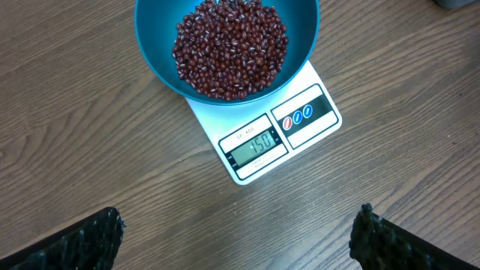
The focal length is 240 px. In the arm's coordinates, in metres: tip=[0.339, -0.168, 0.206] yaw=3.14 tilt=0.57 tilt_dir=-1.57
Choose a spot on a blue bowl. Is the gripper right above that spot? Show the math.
Blue bowl: pixel (159, 13)
Spot straight below the gripper: (240, 183)
Offset right in the picture ≈ -0.084 m
Offset up in the picture ≈ 0.174 m
Picture right, in the arm's axes = (cos(yaw), sin(yaw)) = (cos(3.14), sin(3.14)) = (-1.000, 0.002)
Picture up, in the arm's axes = (-sin(yaw), cos(yaw)) = (-0.002, -1.000)
Move = offset right * picture right + offset up * picture up = -0.084 * (-1.000, 0.002) + 0.174 * (-0.002, -1.000) = (0.084, -0.174) m
New position = tip + move = (0.339, -0.168) + (0.084, -0.174) = (0.423, -0.342) m
Distance to move = sqrt(0.084^2 + (-0.174)^2) = 0.193 m
Lined up (within 0.02 m)? 0.193 >= 0.02, so no
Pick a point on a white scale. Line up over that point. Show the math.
White scale: pixel (262, 130)
Spot straight below the gripper: (240, 183)
Offset right in the picture ≈ 0.026 m
Offset up in the picture ≈ 0.062 m
Picture right, in the arm's axes = (cos(yaw), sin(yaw)) = (cos(3.14), sin(3.14)) = (-1.000, 0.002)
Picture up, in the arm's axes = (-sin(yaw), cos(yaw)) = (-0.002, -1.000)
Move = offset right * picture right + offset up * picture up = 0.026 * (-1.000, 0.002) + 0.062 * (-0.002, -1.000) = (-0.026, -0.062) m
New position = tip + move = (0.339, -0.168) + (-0.026, -0.062) = (0.313, -0.230) m
Distance to move = sqrt((-0.026)^2 + (-0.062)^2) = 0.067 m
Lined up before moving (within 0.02 m)? 0.067 >= 0.02, so no
